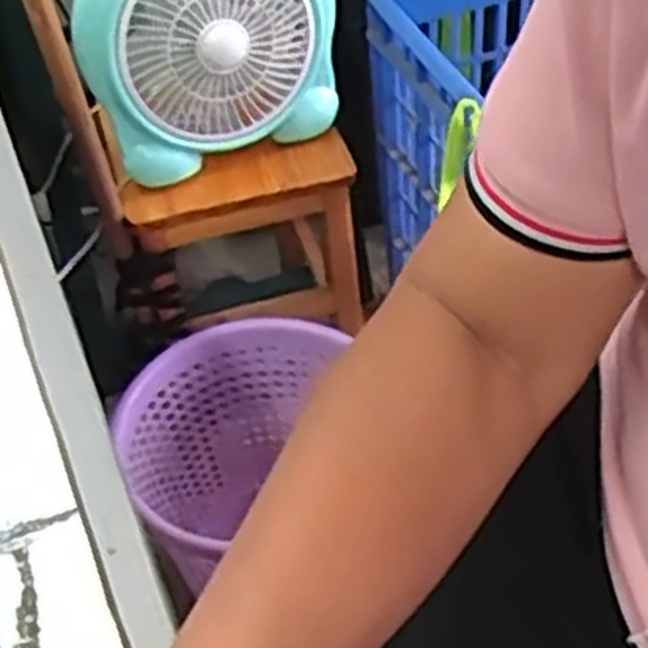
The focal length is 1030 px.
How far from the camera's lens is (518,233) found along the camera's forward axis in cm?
34.5

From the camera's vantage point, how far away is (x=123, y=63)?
0.908 metres

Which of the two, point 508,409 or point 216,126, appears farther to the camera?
point 216,126

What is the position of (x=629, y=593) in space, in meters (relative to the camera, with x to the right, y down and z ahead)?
(0.115, 0.101, 0.389)

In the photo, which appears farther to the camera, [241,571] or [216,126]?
[216,126]

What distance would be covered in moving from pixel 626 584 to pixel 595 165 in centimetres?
16.6

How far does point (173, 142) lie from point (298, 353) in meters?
0.267

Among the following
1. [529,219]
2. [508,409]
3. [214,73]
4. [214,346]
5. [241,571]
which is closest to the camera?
[241,571]

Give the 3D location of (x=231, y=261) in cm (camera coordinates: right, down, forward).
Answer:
(-13.0, -8.8, 146.7)

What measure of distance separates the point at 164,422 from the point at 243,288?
47.3 cm

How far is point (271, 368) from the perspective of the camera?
109.0cm

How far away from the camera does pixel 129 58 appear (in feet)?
2.948

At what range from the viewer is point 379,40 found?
1131 millimetres

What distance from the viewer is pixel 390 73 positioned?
1.127 meters

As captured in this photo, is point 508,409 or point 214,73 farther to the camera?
point 214,73

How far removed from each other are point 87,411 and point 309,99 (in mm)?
650

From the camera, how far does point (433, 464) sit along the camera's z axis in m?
0.348

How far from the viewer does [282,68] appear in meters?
0.969

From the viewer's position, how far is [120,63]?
0.913 meters

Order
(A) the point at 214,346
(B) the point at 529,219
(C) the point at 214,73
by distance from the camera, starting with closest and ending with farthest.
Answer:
(B) the point at 529,219 → (C) the point at 214,73 → (A) the point at 214,346

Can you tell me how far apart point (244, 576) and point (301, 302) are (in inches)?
32.08

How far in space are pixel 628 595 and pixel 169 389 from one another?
2.300ft

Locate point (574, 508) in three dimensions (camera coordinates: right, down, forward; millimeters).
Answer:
(110, 81, 452)
